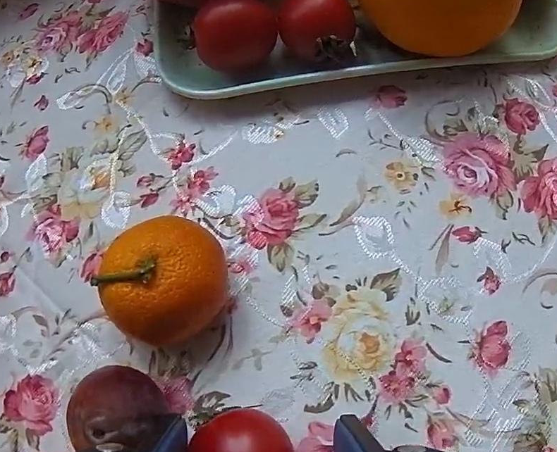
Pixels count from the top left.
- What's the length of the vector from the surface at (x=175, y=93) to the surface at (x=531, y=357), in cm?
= 17.6
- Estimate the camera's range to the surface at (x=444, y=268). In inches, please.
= 6.9
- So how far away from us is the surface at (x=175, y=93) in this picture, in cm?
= 22.1
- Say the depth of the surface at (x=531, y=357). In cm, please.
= 16.0
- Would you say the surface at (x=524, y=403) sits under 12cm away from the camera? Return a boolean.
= false
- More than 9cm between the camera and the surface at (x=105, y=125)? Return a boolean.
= true
